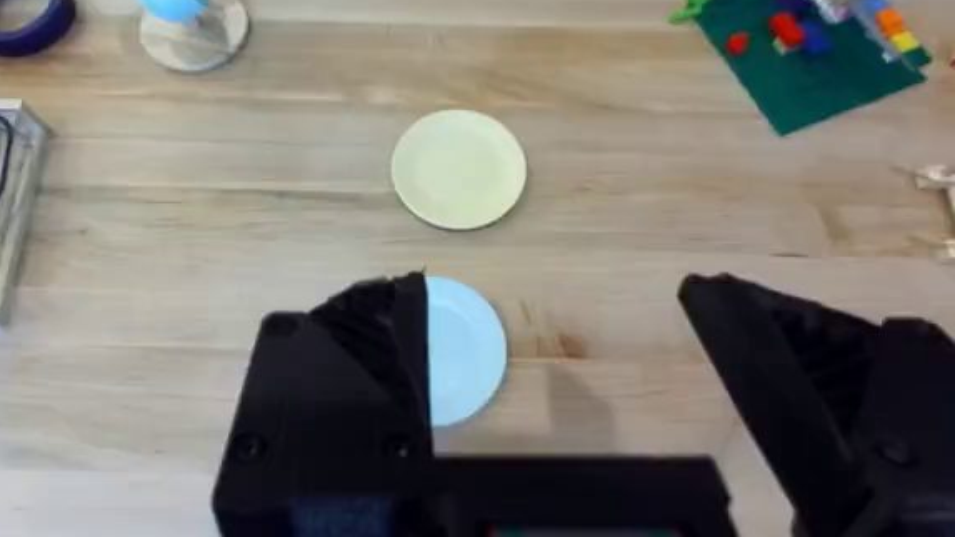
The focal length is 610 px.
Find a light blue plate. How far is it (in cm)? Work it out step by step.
Pixel: (469, 351)
Opposite edges: (465, 284), (469, 418)
Size in the image = √((469 − 465)² + (418 − 284)²) = 134 px
Real size ≈ 10.1 cm
Distance = focal length × real size ÷ size in the image = 610 × 10.1 ÷ 134 = 46.0 cm
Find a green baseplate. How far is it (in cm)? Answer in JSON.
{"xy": [802, 90], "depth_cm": 55.5}
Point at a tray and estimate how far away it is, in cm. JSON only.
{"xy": [4, 210], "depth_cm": 50.2}
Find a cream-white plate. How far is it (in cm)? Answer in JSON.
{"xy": [457, 170], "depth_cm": 52.3}
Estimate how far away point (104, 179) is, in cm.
52.6
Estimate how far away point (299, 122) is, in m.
0.546
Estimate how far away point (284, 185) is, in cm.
52.3
